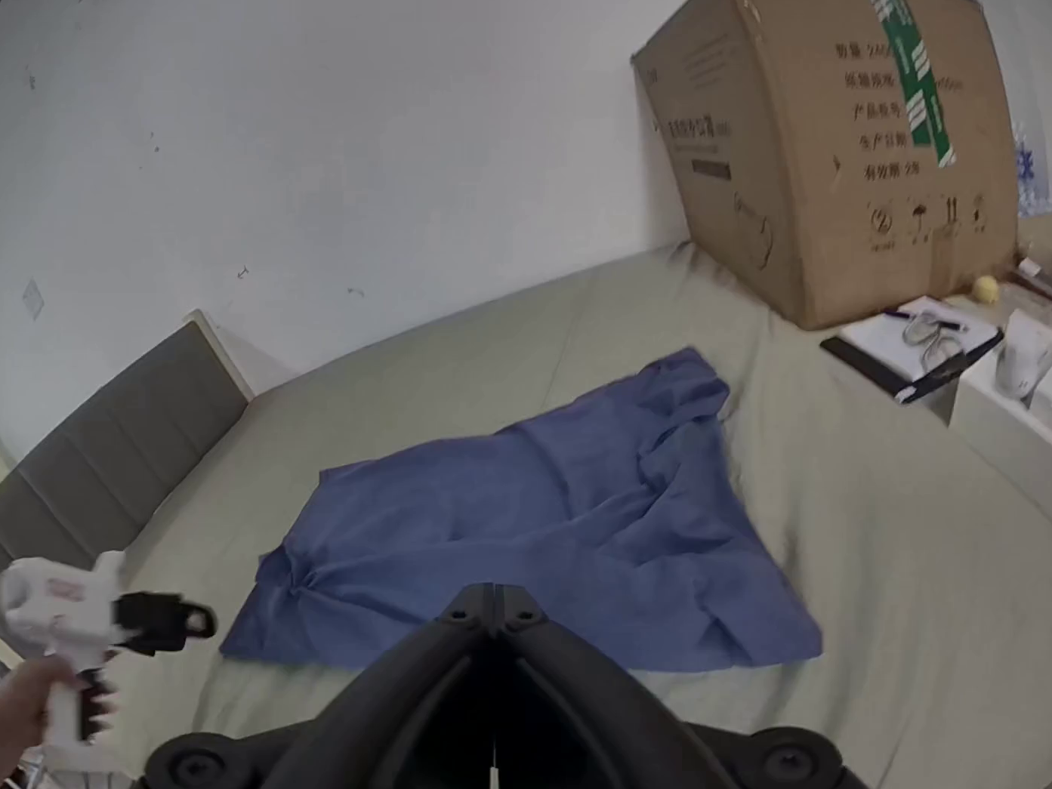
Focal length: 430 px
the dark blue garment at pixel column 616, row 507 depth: 383mm.
